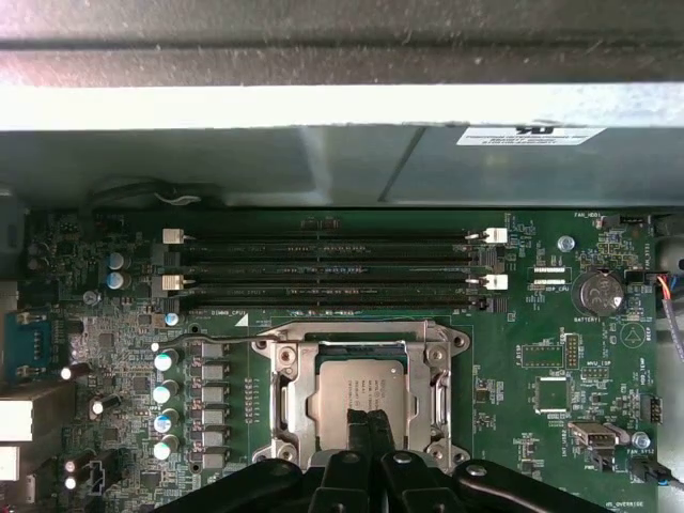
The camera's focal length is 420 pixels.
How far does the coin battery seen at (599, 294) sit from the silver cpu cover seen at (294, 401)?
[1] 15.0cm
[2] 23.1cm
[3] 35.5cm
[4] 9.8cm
1
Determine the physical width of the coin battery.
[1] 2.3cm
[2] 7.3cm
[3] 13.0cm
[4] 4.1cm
1
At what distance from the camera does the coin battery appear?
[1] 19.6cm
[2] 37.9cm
1
